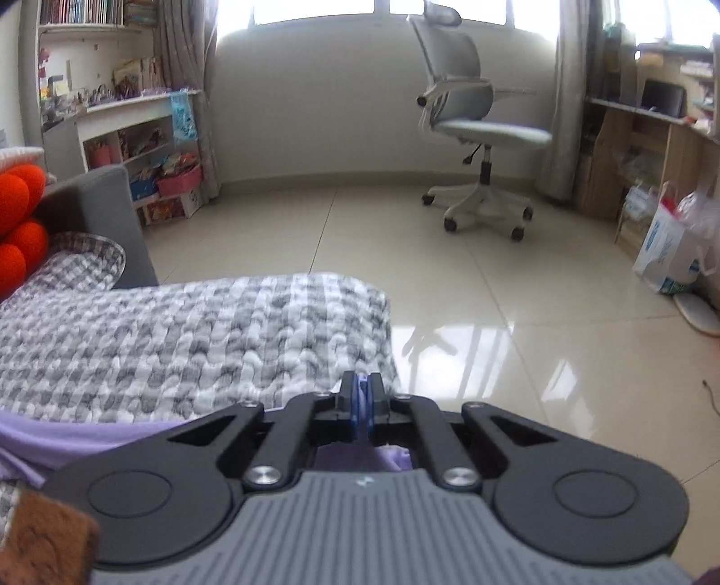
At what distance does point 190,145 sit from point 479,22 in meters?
1.809

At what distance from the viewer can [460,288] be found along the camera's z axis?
103.8 centimetres

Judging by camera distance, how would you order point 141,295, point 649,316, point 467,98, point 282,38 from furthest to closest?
point 282,38, point 467,98, point 649,316, point 141,295

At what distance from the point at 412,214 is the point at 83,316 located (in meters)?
1.450

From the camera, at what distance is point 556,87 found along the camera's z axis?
1380 mm

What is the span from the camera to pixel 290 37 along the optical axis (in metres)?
1.445

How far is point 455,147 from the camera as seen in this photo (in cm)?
179.7

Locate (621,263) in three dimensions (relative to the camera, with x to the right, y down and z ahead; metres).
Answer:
(1.152, -0.156, 1.151)

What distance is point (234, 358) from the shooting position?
0.245 metres

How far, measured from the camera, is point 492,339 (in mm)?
837

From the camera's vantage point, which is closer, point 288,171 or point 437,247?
point 437,247

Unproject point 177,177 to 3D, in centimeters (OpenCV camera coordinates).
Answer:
(-101.0, -66.8, 155.8)

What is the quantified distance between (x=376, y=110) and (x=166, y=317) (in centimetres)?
180.8

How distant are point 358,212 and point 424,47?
33.56 inches

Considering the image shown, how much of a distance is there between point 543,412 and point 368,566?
742 mm

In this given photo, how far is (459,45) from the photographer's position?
48.19 inches

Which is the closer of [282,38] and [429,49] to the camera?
[429,49]

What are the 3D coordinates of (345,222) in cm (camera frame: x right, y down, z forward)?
(-7.2, -35.0, 150.8)

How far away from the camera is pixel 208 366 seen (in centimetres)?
23.8

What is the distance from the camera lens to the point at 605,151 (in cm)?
135.4

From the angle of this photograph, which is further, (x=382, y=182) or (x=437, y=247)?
(x=382, y=182)

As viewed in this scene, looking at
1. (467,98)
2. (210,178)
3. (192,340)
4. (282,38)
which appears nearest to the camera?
(192,340)

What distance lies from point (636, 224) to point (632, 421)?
106.9 cm
